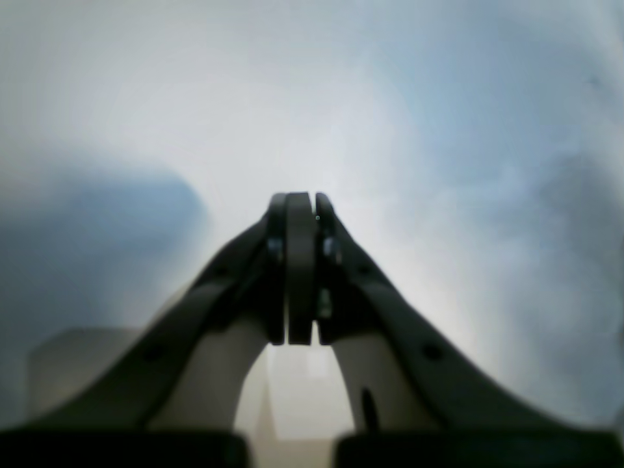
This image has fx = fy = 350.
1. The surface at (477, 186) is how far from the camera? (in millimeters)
I'd say 179 millimeters.
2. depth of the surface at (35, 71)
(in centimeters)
I'd say 16.1 centimeters.
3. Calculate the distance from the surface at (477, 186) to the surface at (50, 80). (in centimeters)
That's roughly 21.2 centimeters.
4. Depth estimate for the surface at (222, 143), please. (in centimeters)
Somewhere near 16.8 centimeters.
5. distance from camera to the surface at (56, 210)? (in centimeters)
Looks like 16.0 centimeters.
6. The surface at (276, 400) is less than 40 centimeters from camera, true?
Yes
